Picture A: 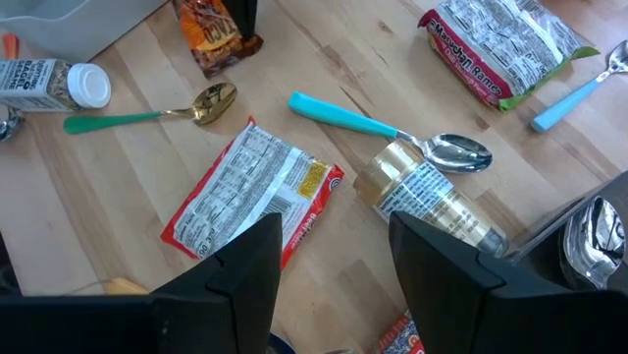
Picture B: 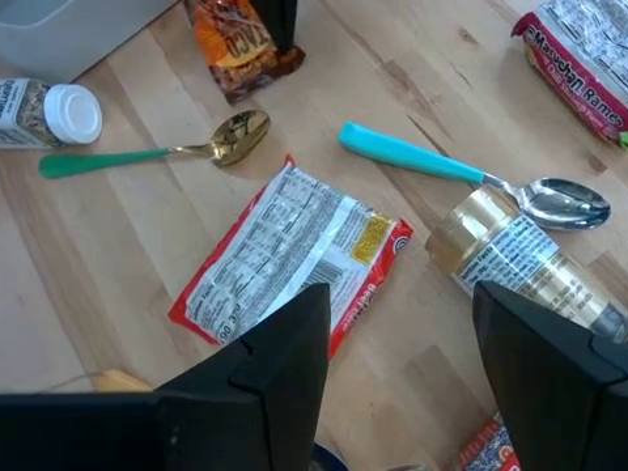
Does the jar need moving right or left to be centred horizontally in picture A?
right
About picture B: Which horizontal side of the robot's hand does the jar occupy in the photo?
left
